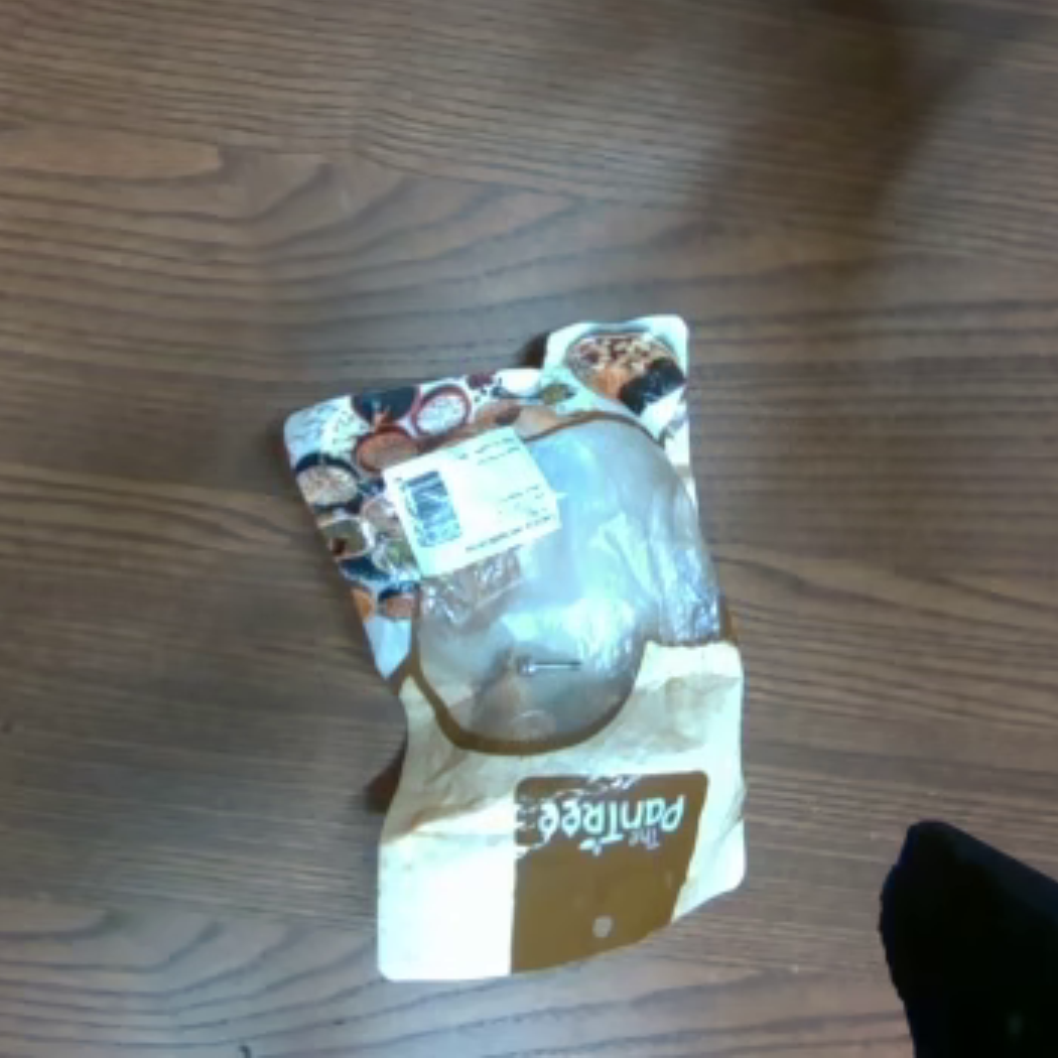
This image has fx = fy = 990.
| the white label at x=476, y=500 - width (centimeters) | 4.7 |
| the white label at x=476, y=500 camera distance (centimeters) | 31.7 |
